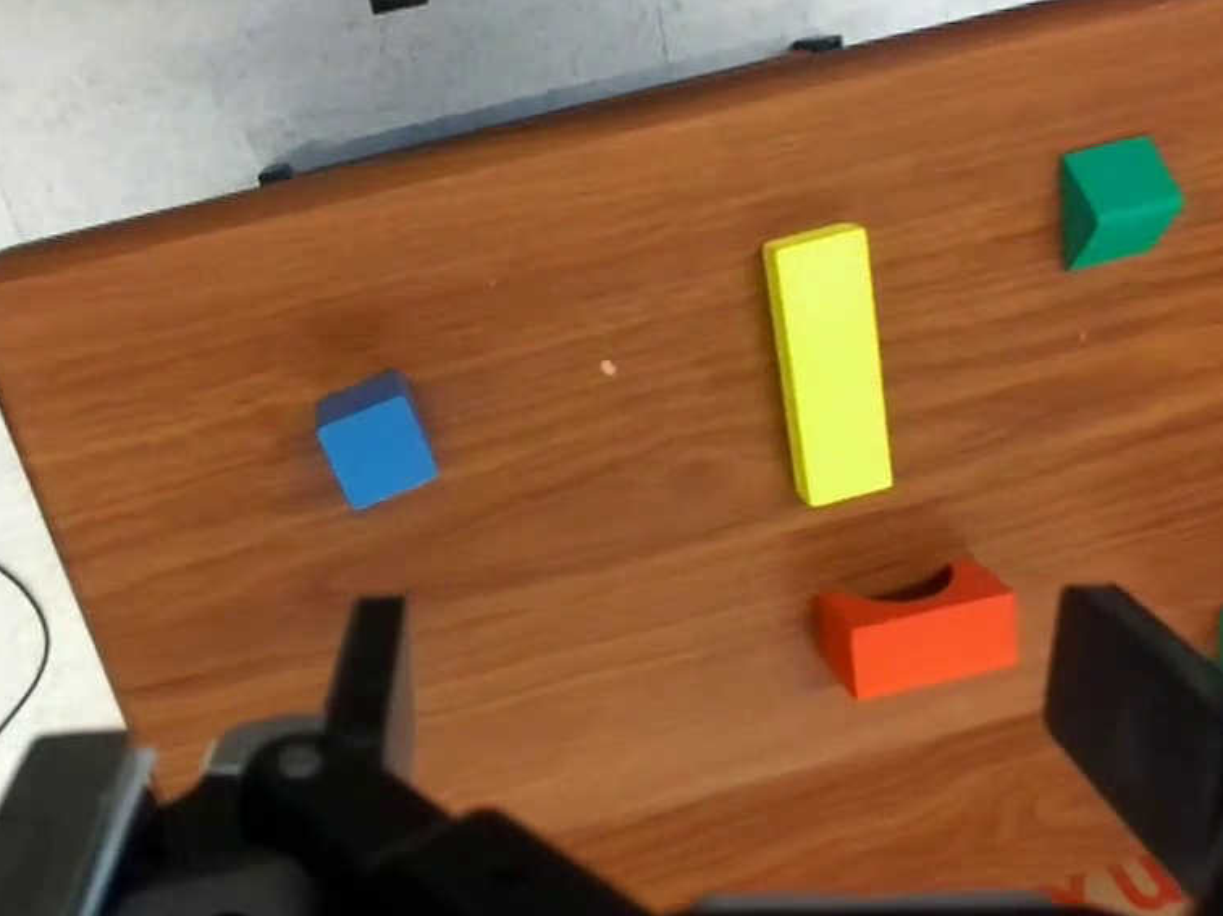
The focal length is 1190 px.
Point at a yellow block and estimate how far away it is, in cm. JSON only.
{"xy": [818, 262], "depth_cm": 37.8}
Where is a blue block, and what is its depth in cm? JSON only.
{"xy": [374, 440], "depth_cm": 34.1}
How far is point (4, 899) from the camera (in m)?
0.093
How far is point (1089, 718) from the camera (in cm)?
15.2
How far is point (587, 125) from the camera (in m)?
0.371
